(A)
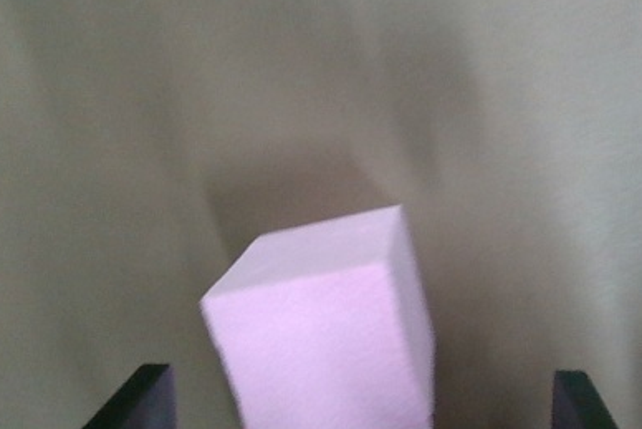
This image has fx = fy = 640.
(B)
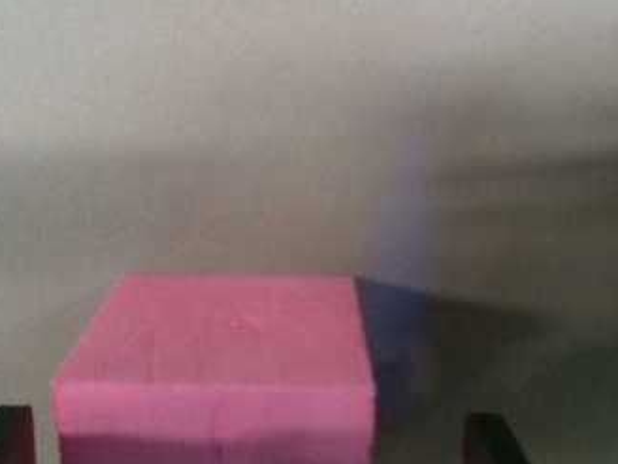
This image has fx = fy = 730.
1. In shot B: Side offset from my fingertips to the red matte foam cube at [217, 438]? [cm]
0.3 centimeters left
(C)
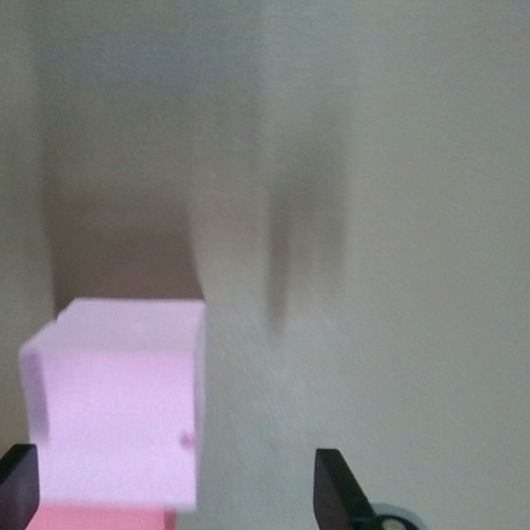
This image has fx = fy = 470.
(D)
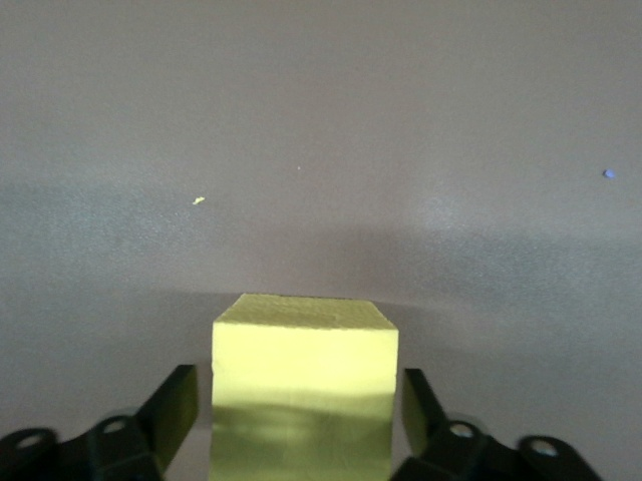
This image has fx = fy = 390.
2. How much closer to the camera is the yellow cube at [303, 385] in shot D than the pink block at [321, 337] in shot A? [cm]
7.2 centimeters
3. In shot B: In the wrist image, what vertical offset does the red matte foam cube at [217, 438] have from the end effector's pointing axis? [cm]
2.0 centimeters up
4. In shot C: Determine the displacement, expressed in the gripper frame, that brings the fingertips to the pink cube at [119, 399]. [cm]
1.9 centimeters left / 2.9 centimeters up / 0.8 centimeters back
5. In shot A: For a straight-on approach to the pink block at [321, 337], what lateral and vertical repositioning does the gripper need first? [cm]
1.5 centimeters left / 0.6 centimeters up
